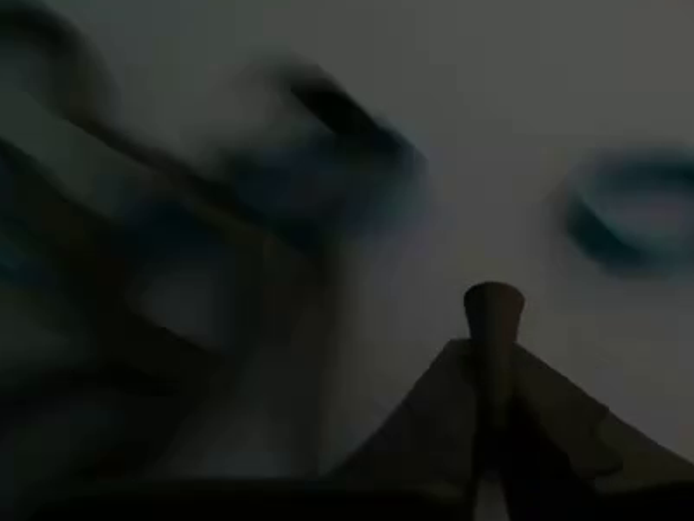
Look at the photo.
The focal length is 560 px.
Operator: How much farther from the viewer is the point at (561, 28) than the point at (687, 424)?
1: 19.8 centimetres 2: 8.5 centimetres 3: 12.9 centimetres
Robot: 2
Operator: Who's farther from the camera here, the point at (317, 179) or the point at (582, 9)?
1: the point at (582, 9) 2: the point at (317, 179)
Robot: 1
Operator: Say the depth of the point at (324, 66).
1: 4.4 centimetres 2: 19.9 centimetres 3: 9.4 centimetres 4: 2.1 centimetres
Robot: 2
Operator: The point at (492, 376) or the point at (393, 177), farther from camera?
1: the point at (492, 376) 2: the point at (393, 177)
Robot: 2
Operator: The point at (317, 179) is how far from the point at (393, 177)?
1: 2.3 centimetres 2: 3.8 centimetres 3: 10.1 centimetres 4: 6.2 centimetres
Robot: 1
